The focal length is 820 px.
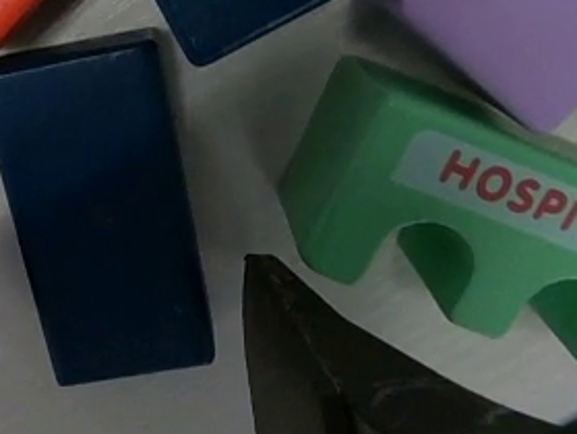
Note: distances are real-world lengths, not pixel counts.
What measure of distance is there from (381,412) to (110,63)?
0.072m

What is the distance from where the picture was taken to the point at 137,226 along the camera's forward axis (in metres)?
0.135

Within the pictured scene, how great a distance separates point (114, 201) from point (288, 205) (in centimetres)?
3.0

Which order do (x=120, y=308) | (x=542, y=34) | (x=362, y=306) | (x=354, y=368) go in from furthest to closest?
(x=362, y=306), (x=120, y=308), (x=542, y=34), (x=354, y=368)

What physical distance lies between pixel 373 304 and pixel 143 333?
47mm

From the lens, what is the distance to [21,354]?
6.21 inches

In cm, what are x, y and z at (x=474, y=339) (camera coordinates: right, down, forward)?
(3.6, 2.4, 17.0)

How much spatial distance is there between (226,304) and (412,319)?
0.120ft

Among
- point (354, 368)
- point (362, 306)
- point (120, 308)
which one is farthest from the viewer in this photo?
point (362, 306)

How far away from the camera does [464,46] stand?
117 millimetres

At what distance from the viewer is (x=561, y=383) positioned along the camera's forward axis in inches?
6.93

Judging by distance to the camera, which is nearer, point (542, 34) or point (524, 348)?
point (542, 34)

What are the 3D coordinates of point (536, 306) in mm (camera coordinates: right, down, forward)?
(44, 16, 156)

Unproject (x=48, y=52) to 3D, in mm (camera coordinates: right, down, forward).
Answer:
(-39, -27, 128)

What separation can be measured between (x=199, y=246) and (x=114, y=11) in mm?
47

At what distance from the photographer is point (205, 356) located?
0.482ft

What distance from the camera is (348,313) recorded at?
0.537 ft

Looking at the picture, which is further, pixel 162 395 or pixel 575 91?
pixel 162 395

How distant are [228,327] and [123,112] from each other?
53 mm

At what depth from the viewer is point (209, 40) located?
0.111 m

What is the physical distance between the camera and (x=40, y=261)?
0.135 m

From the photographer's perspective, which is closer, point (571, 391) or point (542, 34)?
point (542, 34)

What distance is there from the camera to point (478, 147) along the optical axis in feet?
0.400
